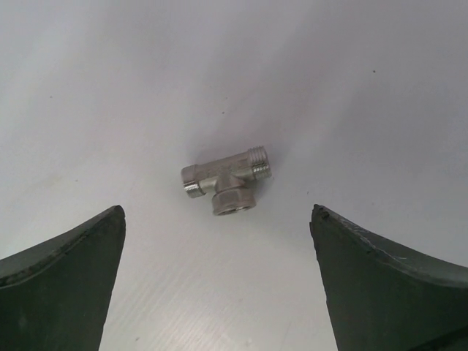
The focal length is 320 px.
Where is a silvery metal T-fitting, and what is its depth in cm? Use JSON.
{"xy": [224, 175], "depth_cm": 19.2}
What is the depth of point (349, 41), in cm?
19.0
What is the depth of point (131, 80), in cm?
21.9
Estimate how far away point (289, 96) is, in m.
0.195
